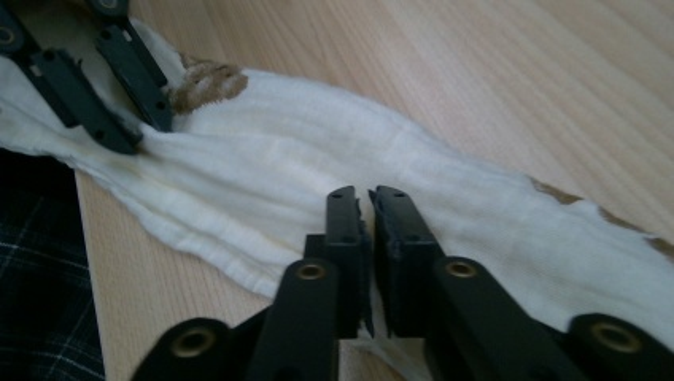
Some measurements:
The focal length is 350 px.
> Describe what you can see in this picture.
A white cloth with brown patches lies across a light wooden table, with a black gripper in the foreground, another black gripper at the upper left, and dark checked fabric at the lower left.
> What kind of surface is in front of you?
A light wood-grain tabletop
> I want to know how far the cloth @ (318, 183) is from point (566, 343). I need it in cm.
6.8cm.
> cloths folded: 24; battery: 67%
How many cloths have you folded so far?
24 cloths
